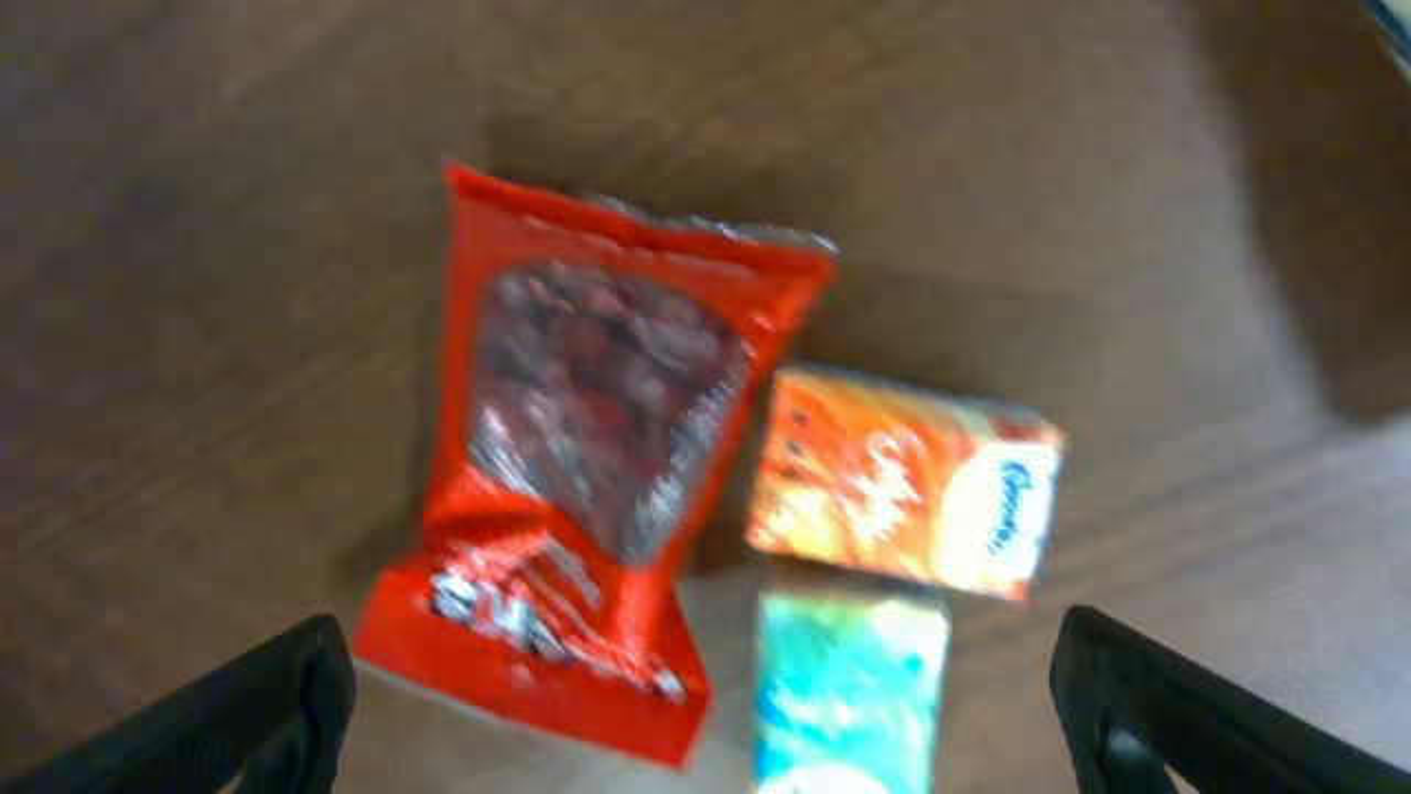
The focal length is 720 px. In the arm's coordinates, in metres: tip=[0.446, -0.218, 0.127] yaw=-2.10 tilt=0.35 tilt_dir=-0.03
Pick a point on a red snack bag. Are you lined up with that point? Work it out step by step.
Red snack bag: pixel (625, 318)
Spot straight below the gripper: (768, 468)
Gap right in the picture ≈ -0.038 m
Gap up in the picture ≈ 0.040 m
Picture right, in the arm's axes = (cos(yaw), sin(yaw)) = (cos(-2.10), sin(-2.10)) = (-0.505, -0.863)
Picture up, in the arm's axes = (-sin(yaw), cos(yaw)) = (0.863, -0.505)
Move = gap right × picture right + gap up × picture up = -0.038 × (-0.505, -0.863) + 0.040 × (0.863, -0.505) = (0.054, 0.013) m
Target = tip + move = (0.446, -0.218) + (0.054, 0.013) = (0.500, -0.205) m
Distance to move = √(0.054² + 0.013²) = 0.056 m
Lined up (within 0.02 m)? 0.056 ≥ 0.02, so no
